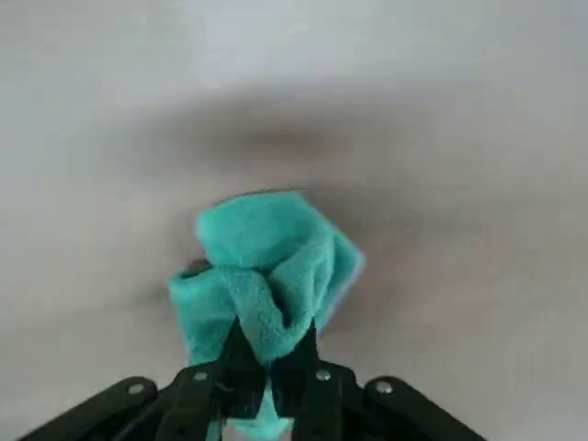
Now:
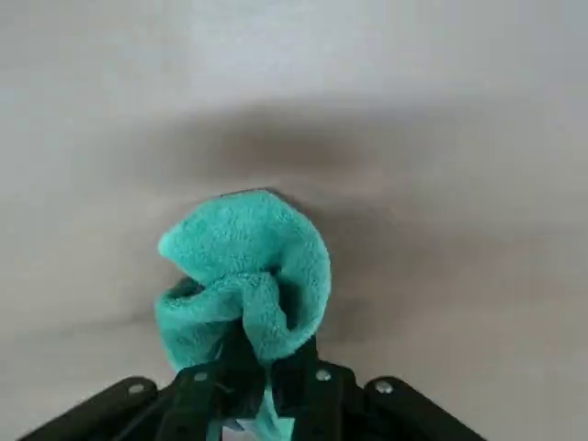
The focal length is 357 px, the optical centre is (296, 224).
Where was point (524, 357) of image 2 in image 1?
[537, 308]
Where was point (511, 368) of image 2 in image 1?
[525, 320]
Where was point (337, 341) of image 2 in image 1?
[359, 304]
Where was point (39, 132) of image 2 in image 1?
[57, 113]
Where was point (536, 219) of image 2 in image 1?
[545, 171]
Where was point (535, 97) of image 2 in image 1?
[542, 50]
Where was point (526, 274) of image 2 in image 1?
[538, 226]
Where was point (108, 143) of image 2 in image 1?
[127, 120]
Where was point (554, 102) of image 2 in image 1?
[561, 53]
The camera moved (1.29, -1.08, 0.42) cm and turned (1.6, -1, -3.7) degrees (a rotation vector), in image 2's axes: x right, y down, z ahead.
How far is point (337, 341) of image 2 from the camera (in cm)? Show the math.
Match in image 1: (359, 304)
Lens distortion: small
With the camera's turn undone = (359, 304) rotated by (-1.6, 1, 3.7) degrees = (360, 319)
Parallax in x = 360 - 337 = 23 px
Pixels from centre = 360 - 296 = 64 px
Depth = (focal length * move right - pixels from centre * move ahead) / parallax = (357 * 1.29 - 64 * 0.42) / 23 = (460.53 - 26.88) / 23 = 433.65 / 23 = 18.9 cm
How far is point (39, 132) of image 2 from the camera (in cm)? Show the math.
Match in image 1: (57, 113)
Lens distortion: small
With the camera's turn undone = (57, 113) rotated by (-1.6, 1, 3.7) degrees = (75, 110)
Parallax in x = 75 - 39 = 36 px
Pixels from centre = 75 - 296 = -221 px
Depth = (focal length * move right - pixels from centre * move ahead) / parallax = (357 * 1.29 - (-221) * 0.42) / 36 = (460.53 - (-92.82)) / 36 = 553.35 / 36 = 15.4 cm
